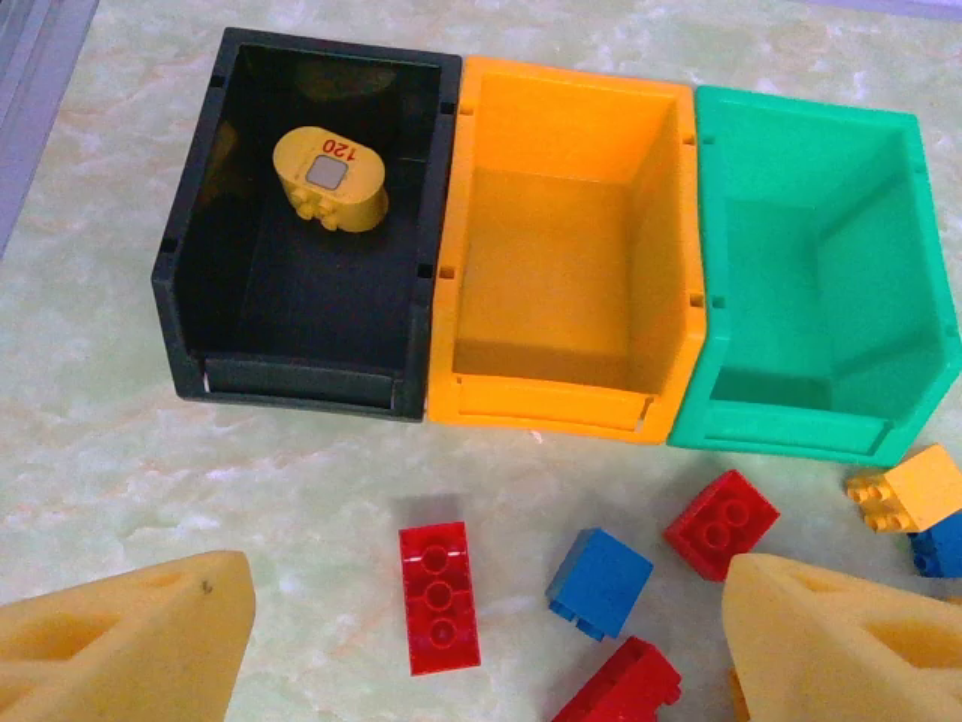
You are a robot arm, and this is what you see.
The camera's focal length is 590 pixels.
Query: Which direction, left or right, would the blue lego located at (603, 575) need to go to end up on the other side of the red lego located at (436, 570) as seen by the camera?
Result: left
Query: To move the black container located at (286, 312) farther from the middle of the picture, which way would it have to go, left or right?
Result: left
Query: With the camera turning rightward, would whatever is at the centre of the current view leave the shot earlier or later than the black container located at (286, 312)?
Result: later
